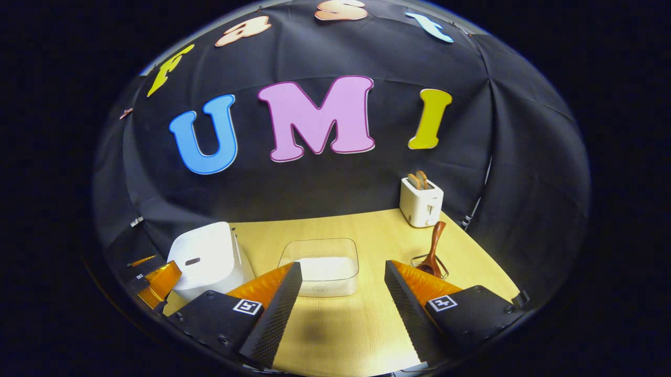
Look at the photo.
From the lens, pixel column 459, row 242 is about 479 mm away.
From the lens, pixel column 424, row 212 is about 576 mm away.
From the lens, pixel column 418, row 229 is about 609 mm away.
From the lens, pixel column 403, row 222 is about 671 mm away.
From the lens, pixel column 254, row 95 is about 389 mm away.
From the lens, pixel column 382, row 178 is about 677 mm away.
